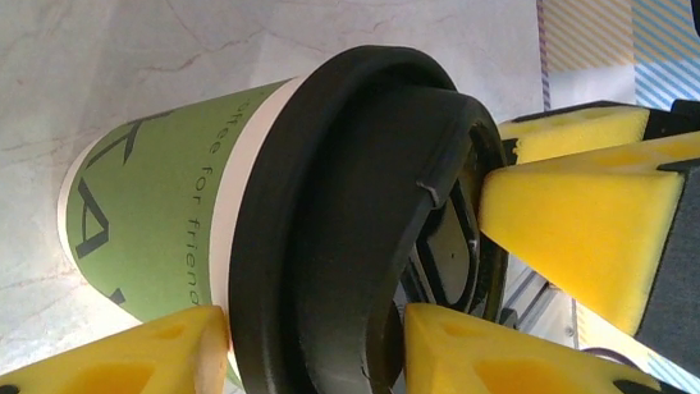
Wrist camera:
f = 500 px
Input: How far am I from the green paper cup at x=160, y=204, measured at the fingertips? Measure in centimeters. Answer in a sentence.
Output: Distance from the claw tips to the green paper cup at x=160, y=204 is estimated at 4.5 cm.
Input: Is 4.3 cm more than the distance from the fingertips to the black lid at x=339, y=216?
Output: yes
